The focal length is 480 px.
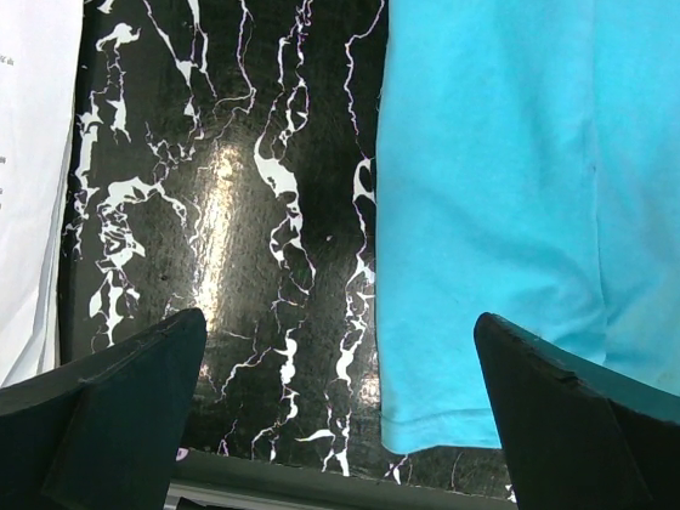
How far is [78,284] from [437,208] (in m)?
0.204

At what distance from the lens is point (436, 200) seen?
0.826 ft

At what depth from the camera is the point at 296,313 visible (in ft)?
0.895

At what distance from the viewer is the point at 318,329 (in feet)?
0.902

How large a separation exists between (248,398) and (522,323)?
166 mm

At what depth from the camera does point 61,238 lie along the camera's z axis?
260mm

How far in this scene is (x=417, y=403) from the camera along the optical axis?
0.894ft

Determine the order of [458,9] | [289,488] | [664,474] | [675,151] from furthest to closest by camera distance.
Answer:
1. [289,488]
2. [675,151]
3. [458,9]
4. [664,474]

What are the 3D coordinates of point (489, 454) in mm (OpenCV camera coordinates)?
(95, 127, 295)

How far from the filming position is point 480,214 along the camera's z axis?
0.252 m

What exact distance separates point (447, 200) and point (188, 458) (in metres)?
0.224

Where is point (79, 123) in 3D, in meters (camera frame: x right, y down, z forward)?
(-0.136, -0.069, 0.249)

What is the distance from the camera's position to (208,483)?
303mm

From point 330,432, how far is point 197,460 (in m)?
0.088

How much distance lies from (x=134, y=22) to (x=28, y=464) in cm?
23.3

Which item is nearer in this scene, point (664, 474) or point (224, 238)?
point (664, 474)

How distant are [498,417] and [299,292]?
156 mm

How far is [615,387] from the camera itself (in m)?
0.089

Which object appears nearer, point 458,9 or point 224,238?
point 458,9

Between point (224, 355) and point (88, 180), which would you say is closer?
point (88, 180)

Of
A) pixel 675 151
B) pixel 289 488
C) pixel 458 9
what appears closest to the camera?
pixel 458 9

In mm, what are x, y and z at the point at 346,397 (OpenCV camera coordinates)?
(4, 86, 284)

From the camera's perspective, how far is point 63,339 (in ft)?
0.896
